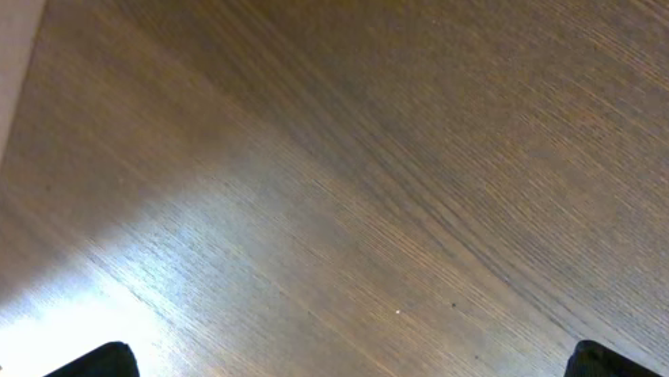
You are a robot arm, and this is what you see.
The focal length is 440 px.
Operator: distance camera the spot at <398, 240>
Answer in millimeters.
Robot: The spot at <398, 240> sits about 289 millimeters away.
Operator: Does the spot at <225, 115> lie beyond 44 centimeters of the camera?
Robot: Nope
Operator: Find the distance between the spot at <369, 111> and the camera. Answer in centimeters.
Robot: It's about 27.6 centimeters away.
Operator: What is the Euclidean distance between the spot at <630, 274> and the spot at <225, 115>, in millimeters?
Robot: Roughly 275 millimeters.
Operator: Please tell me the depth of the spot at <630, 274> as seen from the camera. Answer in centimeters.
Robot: Looks like 24.5 centimeters.
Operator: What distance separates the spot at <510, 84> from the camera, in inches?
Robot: Close to 9.6 inches.
